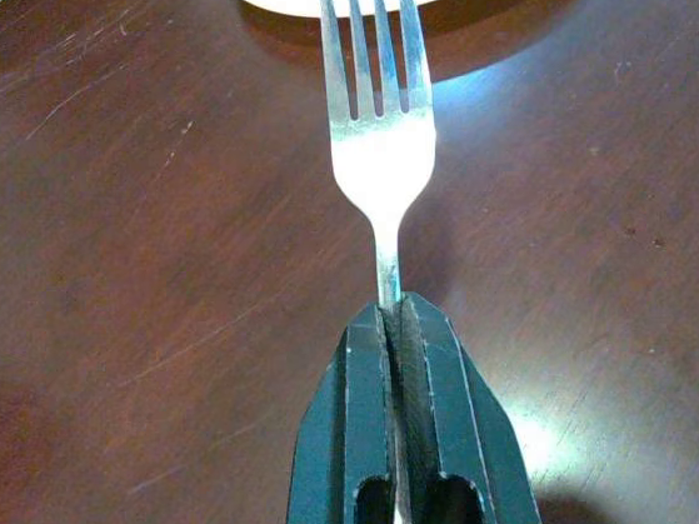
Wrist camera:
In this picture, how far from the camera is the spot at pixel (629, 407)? Roughly 13.1 cm.
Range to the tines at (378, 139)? Roughly 11.5 cm.
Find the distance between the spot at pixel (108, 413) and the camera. Roughly 17.5 cm.
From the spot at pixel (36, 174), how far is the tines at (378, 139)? Roughly 21.0 cm.
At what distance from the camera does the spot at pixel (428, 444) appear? Roughly 7.2 cm.
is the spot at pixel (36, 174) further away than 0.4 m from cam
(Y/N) N.
